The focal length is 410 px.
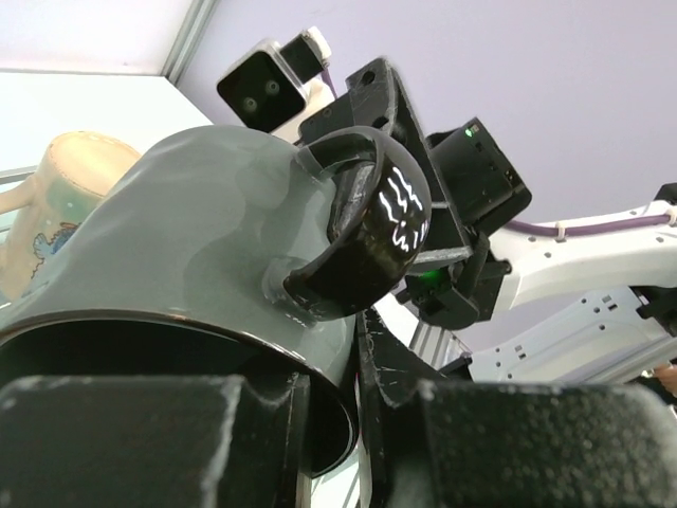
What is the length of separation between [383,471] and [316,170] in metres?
0.090

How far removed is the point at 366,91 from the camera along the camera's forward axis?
0.620 feet

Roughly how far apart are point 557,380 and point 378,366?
44.6cm

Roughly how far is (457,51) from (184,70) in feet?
1.809

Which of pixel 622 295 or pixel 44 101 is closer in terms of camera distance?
pixel 622 295

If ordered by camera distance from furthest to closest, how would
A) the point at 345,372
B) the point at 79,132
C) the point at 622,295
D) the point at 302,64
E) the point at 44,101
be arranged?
1. the point at 44,101
2. the point at 622,295
3. the point at 79,132
4. the point at 302,64
5. the point at 345,372

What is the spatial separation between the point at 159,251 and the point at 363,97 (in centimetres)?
13.0

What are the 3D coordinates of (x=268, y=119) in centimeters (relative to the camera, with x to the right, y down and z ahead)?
(-4.5, -8.3, 24.9)

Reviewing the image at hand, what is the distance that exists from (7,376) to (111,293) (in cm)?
4.8

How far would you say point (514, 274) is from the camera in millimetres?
318

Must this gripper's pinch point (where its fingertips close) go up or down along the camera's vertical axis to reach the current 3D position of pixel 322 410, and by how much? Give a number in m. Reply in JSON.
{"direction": "down", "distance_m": 0.025}

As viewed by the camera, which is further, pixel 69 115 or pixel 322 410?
pixel 69 115

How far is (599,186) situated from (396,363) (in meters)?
0.732

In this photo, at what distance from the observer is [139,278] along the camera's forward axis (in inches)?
3.36

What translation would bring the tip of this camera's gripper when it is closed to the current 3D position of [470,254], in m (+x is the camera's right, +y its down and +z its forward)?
(0.058, -0.019, 0.032)

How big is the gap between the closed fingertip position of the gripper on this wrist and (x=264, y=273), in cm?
5.5

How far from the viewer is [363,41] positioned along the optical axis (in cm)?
72.0

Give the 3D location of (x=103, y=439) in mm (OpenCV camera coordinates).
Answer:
(-18, 14, 31)

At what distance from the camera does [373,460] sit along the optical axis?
63 mm

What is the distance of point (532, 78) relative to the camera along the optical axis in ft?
2.146

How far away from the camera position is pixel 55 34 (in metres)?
0.602

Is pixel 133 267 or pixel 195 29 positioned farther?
pixel 195 29

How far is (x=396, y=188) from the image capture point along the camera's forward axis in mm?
84

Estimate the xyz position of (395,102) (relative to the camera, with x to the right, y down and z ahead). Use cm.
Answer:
(2.3, -6.7, 17.9)

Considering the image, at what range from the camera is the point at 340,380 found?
99 mm

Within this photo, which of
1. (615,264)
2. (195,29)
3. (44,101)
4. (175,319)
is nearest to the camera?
(175,319)

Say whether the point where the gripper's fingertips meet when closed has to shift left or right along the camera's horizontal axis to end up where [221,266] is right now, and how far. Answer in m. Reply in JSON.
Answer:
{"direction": "left", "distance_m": 0.026}
